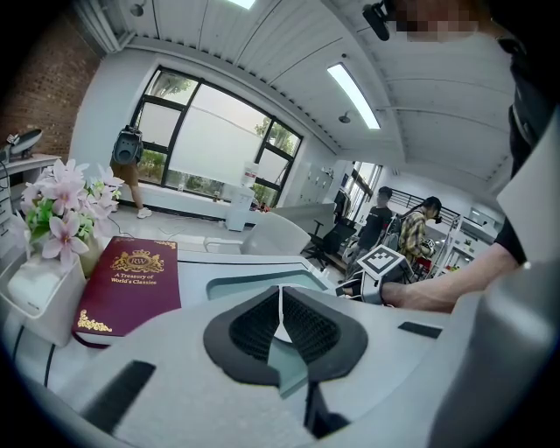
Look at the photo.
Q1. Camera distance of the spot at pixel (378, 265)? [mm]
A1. 197

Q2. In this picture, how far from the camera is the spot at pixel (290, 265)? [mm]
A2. 488

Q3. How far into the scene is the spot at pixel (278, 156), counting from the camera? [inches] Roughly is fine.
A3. 121

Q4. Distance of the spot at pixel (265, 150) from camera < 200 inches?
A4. Yes

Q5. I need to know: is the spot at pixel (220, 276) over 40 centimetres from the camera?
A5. No

